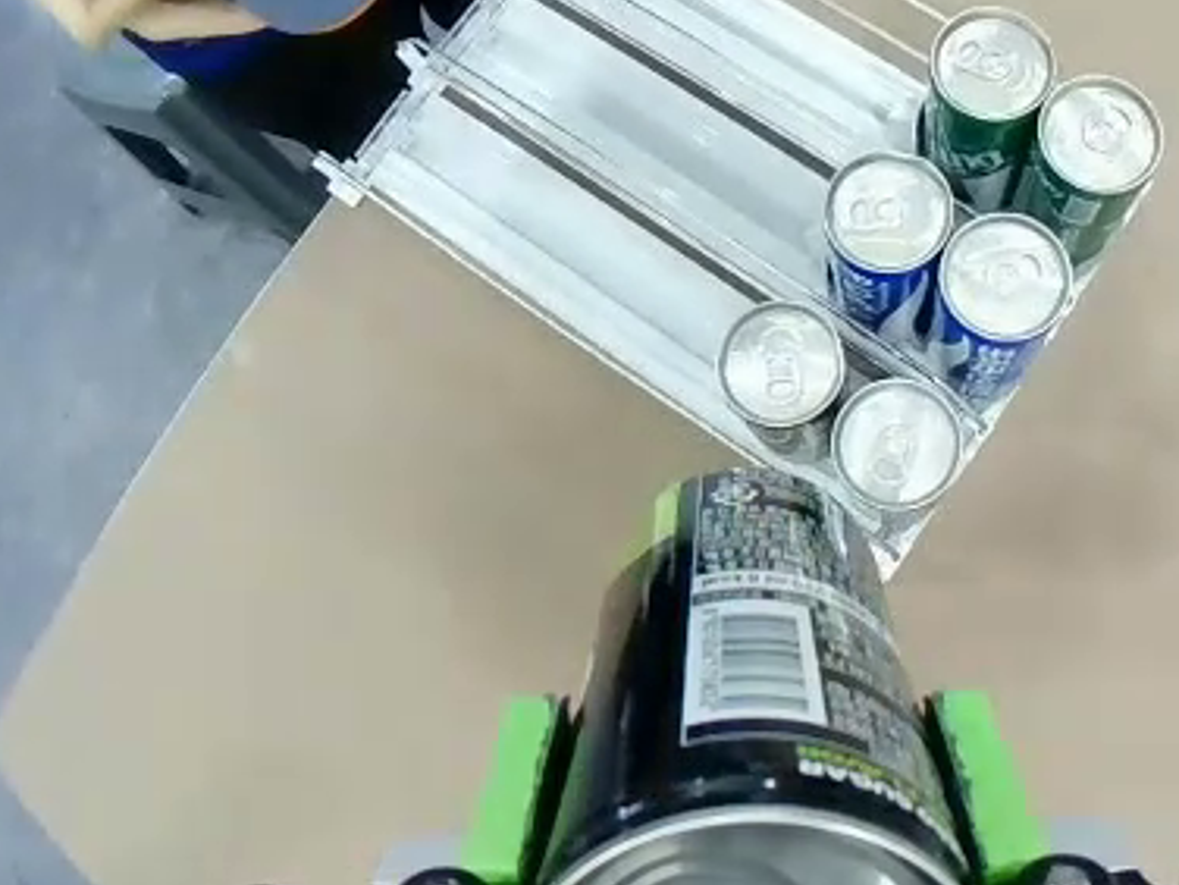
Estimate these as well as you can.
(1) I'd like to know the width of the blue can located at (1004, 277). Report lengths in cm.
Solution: 4.7 cm
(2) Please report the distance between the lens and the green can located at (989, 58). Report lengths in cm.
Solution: 44.6 cm
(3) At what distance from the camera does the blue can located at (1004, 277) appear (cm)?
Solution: 42.9 cm
